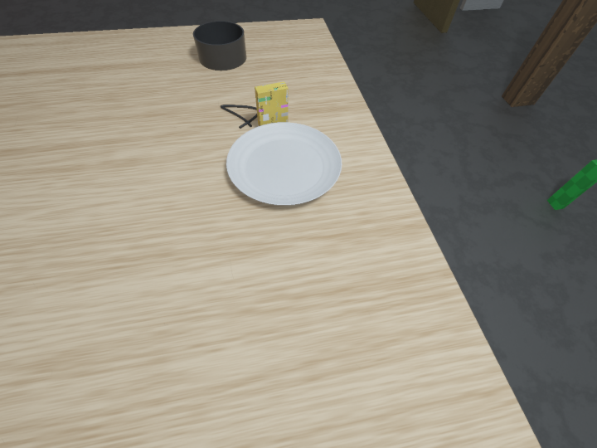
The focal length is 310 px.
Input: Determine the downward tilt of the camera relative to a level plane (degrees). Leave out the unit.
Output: 56
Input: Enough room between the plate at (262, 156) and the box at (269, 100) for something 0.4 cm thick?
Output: Yes.
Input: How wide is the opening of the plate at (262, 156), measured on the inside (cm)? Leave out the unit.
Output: 18.0
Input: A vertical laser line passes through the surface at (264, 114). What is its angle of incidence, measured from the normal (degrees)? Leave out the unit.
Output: 90
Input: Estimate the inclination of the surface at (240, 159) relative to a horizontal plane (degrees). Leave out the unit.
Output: 23
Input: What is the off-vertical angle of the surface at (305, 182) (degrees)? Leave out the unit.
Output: 90
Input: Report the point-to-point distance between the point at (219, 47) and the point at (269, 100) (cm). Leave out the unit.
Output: 21.7
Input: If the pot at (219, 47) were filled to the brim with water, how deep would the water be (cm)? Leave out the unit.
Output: 4.9
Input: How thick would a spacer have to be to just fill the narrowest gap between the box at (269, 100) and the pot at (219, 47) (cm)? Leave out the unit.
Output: 19.3
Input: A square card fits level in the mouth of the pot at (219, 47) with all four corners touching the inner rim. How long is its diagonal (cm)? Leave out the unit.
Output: 9.9
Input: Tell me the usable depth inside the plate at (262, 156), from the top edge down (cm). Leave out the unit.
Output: 1.4
